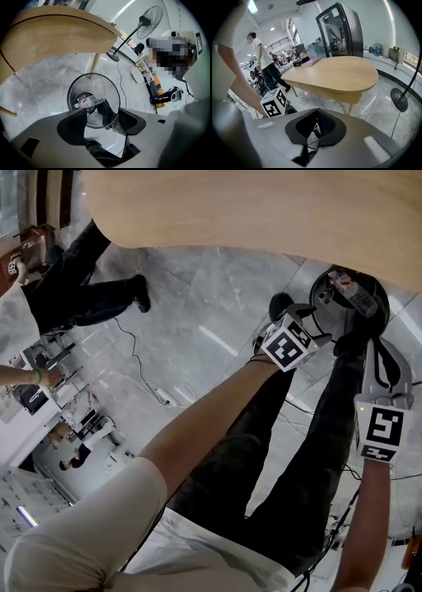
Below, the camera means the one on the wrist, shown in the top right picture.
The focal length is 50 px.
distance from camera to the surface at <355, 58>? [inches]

13.4 in

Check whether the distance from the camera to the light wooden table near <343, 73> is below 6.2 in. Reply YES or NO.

NO

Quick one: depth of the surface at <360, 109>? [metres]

0.399 m

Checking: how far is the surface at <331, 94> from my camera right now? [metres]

0.221 m

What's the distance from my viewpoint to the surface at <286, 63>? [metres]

4.755 m

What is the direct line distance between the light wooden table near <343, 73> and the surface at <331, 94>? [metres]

0.114 m

